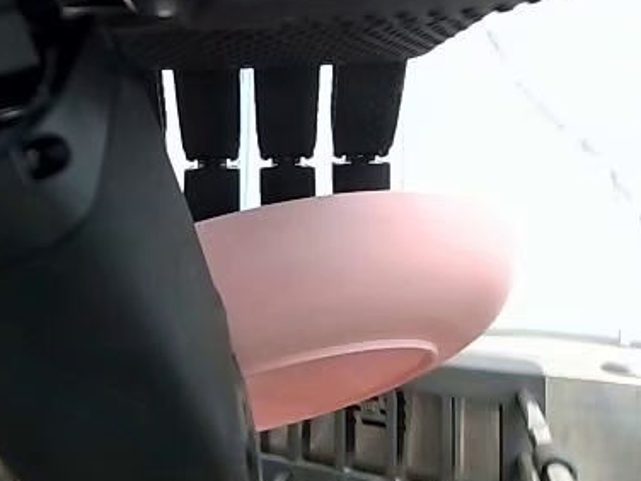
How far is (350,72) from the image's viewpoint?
11.9 centimetres

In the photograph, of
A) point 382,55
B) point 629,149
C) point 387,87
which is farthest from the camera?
point 629,149

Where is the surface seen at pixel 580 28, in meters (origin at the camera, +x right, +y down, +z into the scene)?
(0.200, -0.166, 0.417)

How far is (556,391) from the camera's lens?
276mm

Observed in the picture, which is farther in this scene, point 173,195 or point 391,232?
point 391,232

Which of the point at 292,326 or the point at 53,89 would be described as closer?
the point at 53,89

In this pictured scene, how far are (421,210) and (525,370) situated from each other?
19.6 cm

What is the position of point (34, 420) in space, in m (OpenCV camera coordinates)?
(-0.034, 0.021, 0.059)

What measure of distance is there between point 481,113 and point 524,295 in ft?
0.489

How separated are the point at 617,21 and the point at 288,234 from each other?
1.382 feet

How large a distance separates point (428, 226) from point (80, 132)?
78 millimetres

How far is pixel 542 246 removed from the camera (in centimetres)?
41.6

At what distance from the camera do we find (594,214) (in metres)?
0.408

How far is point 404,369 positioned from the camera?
0.422ft

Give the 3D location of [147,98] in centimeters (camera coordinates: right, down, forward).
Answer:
(-2.5, -2.0, 6.9)

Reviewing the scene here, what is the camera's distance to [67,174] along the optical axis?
0.049 m

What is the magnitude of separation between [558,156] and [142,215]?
1.365 feet

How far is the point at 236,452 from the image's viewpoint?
74 millimetres

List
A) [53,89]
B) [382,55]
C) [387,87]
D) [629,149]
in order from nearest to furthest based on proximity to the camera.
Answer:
[53,89]
[382,55]
[387,87]
[629,149]

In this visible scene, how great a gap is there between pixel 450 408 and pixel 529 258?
0.178 metres

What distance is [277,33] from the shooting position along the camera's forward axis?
79 mm

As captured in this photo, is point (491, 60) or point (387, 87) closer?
point (387, 87)

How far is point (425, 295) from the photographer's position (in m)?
0.110
